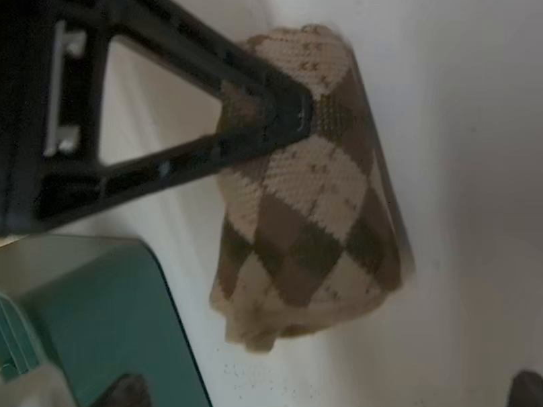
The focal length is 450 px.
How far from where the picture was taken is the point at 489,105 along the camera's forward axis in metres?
0.125

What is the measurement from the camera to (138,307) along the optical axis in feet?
1.079

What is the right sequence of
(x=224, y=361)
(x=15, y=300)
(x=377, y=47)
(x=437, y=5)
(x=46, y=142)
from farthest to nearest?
1. (x=224, y=361)
2. (x=15, y=300)
3. (x=377, y=47)
4. (x=437, y=5)
5. (x=46, y=142)

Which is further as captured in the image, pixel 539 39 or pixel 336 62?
pixel 336 62

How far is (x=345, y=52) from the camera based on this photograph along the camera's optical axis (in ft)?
0.475

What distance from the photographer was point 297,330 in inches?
5.54

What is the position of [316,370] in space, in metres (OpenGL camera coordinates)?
(0.026, -0.081, -0.247)

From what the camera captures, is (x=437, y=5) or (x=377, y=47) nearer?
(x=437, y=5)

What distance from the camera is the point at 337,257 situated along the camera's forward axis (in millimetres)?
131

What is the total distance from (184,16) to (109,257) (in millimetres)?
245

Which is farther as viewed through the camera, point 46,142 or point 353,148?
point 353,148

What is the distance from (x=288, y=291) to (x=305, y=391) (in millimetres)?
149

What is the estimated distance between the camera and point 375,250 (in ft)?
0.442

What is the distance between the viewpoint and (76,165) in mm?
104

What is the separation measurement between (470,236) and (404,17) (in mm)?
72

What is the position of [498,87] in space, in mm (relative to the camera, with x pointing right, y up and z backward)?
(67, 31, -120)

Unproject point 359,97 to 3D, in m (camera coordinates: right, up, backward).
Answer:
(0.030, 0.034, -0.147)

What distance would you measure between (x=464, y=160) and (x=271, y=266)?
0.224 feet

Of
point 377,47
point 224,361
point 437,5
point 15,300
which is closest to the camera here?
point 437,5

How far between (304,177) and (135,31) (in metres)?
0.059

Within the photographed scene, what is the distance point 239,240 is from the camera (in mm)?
145

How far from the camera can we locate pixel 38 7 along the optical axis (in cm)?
9.4
